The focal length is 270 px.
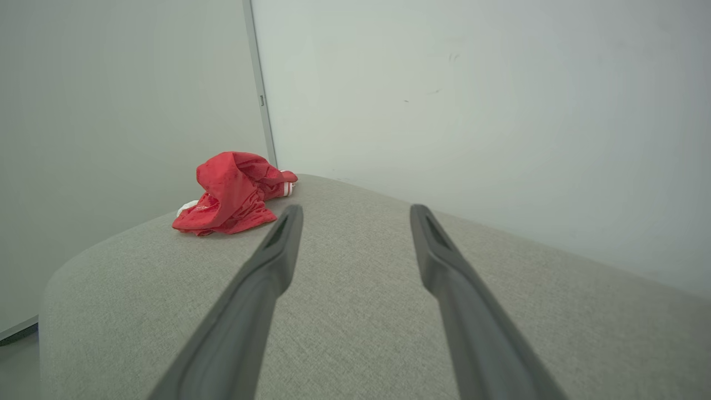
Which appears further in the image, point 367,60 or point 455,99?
point 367,60

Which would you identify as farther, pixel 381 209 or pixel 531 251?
pixel 381 209

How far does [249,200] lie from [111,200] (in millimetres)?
623

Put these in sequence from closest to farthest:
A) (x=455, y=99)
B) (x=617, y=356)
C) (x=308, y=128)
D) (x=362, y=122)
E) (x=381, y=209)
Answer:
1. (x=617, y=356)
2. (x=381, y=209)
3. (x=455, y=99)
4. (x=362, y=122)
5. (x=308, y=128)

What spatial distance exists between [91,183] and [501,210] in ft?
3.371

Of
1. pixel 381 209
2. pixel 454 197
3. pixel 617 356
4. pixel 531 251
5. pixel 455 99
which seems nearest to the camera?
pixel 617 356

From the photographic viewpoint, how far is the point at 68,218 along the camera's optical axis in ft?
2.242

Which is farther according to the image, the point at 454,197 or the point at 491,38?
the point at 454,197

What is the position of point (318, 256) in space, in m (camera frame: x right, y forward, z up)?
(-0.046, 0.345, -0.075)

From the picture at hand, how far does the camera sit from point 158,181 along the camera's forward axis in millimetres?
824

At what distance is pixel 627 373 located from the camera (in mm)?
199

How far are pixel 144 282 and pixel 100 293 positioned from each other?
2.06 inches

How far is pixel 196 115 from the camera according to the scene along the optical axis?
862mm

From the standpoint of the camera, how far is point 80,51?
62.9cm

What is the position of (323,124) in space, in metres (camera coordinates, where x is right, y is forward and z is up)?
(-0.098, 0.854, 0.229)

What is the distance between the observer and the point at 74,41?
617mm

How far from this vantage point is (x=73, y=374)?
23.0 centimetres

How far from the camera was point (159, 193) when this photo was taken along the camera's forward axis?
0.834m

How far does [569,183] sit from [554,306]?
31.4 centimetres

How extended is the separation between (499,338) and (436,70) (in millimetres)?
606

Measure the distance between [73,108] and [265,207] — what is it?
614mm

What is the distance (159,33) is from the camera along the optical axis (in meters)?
0.740

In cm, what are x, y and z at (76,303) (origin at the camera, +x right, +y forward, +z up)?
(-32.8, 30.5, -12.6)
